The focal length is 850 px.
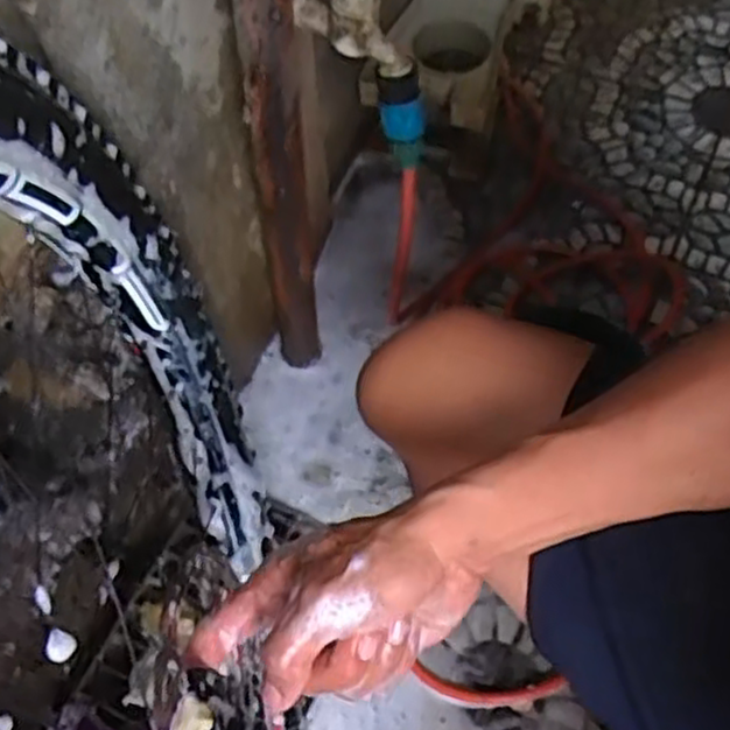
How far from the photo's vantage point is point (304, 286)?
82.2 centimetres

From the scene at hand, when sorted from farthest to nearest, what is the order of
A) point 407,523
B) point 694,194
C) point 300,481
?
point 694,194 > point 300,481 > point 407,523

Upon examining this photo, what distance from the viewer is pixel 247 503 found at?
0.70 metres

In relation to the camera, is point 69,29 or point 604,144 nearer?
point 69,29

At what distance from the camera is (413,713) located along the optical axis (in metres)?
0.75

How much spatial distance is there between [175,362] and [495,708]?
0.42 metres

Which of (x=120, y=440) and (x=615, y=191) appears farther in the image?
(x=615, y=191)

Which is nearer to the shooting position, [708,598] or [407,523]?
[407,523]

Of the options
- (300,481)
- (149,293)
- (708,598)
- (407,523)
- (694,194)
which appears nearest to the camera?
(407,523)

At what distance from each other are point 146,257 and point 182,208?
12.8 centimetres

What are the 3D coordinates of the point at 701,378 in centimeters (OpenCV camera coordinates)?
(15.2, 0.6, 38.3)

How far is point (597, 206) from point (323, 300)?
355 mm

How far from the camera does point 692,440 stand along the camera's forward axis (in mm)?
389

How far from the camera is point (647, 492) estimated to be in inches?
15.88

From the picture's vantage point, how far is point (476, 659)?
2.535 feet

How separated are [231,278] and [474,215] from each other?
0.41 meters

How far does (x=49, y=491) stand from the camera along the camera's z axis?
27.54 inches

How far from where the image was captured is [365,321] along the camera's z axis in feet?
3.25

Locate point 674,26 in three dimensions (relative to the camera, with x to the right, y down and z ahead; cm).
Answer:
(43.1, -47.0, 120.5)

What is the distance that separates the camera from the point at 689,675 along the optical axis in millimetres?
465

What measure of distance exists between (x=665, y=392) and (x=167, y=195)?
41.3 cm

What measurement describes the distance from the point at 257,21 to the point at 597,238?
57.5 cm

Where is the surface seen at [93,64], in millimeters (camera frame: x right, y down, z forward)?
(-166, -183, 535)
